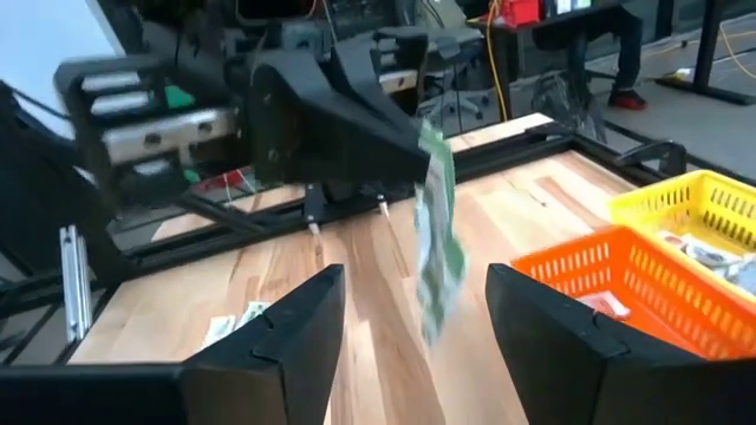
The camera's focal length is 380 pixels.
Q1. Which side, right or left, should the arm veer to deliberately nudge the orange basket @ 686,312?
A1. Right.

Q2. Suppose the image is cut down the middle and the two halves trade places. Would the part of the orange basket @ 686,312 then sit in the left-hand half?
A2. Yes.

